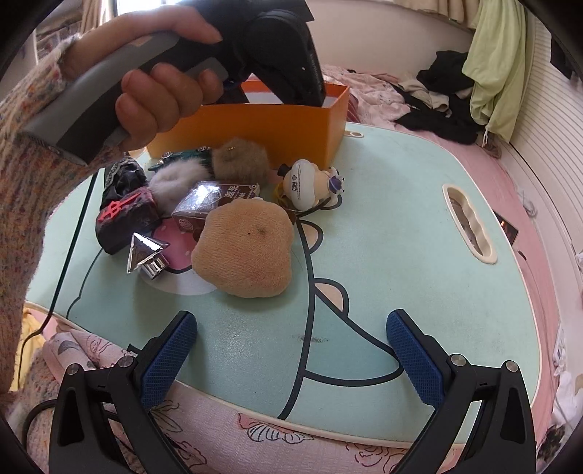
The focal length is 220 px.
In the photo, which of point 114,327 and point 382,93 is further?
point 382,93

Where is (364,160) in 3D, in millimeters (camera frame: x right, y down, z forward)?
(79, -95, 222)

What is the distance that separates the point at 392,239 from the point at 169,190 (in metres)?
0.17

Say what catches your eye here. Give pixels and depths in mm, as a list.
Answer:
- tan plush (244, 252): 107 mm
- mint desk (401, 233): 155 mm

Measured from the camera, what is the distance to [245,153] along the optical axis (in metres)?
0.17

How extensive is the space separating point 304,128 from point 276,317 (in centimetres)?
14.0

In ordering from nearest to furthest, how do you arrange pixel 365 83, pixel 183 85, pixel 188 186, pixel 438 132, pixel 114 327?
1. pixel 183 85
2. pixel 114 327
3. pixel 188 186
4. pixel 438 132
5. pixel 365 83

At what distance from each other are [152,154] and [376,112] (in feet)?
2.08

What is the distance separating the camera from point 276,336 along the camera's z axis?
4.36 inches

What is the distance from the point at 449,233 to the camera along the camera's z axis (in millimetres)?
155

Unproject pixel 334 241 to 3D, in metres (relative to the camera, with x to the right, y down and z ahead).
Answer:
(0.029, -0.005, 0.151)

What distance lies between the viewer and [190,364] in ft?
0.33

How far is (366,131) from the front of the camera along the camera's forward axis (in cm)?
27.8

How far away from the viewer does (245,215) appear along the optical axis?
0.375ft

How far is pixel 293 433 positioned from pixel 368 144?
29.1 cm

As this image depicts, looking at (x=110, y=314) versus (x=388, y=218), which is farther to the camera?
(x=388, y=218)

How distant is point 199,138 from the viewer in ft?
0.63

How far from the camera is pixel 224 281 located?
0.11m
